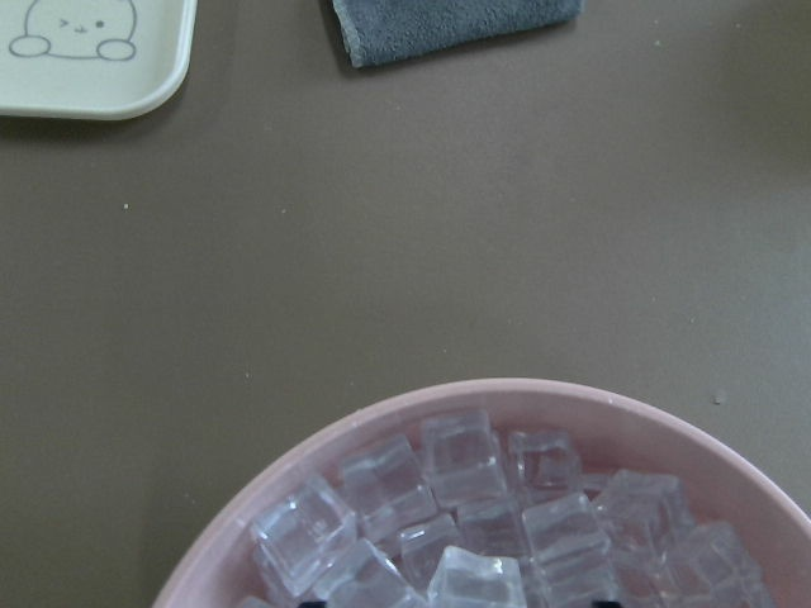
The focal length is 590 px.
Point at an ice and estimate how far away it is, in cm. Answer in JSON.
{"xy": [469, 579], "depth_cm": 16.2}
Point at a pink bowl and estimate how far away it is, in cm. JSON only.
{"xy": [617, 431], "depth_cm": 17.7}
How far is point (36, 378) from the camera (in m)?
0.23
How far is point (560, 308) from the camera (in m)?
0.25
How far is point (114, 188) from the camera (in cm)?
25.2
